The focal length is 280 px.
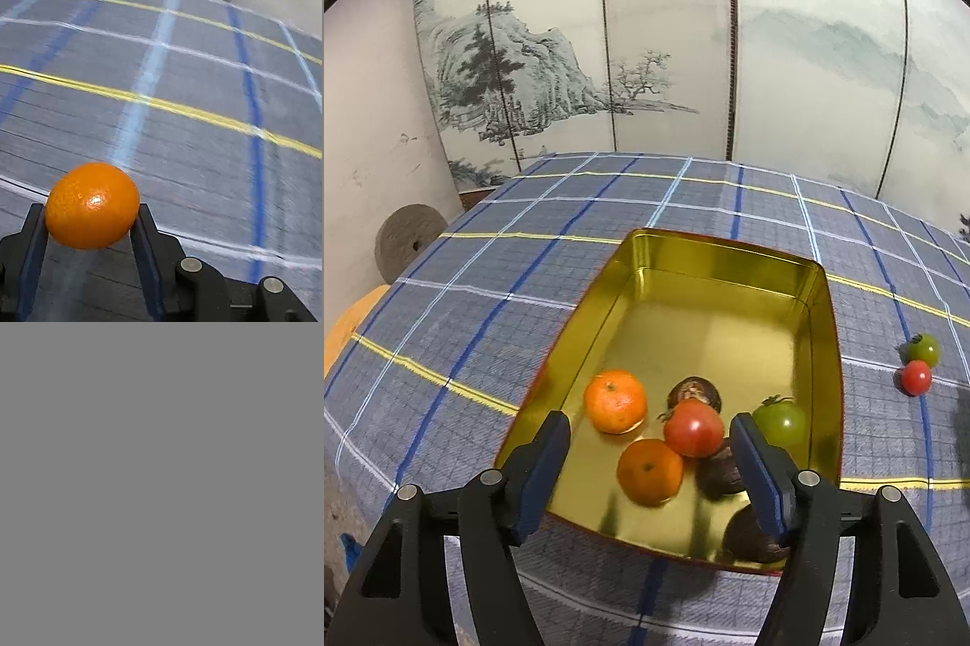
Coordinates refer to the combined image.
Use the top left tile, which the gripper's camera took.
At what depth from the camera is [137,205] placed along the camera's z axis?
4.36 inches

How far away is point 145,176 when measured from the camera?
18.9 centimetres

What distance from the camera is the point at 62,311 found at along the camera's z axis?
125 millimetres

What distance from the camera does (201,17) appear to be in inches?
14.93

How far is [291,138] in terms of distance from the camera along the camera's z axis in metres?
0.246

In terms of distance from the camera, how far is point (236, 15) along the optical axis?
0.421m

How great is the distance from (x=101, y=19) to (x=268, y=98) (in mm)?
223

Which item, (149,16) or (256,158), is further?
(149,16)

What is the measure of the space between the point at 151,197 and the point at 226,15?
363 mm

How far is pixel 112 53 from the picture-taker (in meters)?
0.272

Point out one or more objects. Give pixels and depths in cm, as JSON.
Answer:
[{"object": "orange", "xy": [92, 205], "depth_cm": 9.8}]

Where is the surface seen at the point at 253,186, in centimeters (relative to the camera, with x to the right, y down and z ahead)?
(6.9, 2.0, 20.2)

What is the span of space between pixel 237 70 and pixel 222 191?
6.51 inches

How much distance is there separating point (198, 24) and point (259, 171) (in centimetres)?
24.6

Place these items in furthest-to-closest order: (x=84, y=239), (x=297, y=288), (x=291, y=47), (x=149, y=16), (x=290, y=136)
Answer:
(x=291, y=47), (x=149, y=16), (x=290, y=136), (x=297, y=288), (x=84, y=239)

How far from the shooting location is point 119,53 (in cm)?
27.6

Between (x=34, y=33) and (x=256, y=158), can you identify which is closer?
(x=256, y=158)

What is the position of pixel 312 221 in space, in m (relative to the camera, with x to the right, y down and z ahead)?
(0.119, 0.047, 0.194)
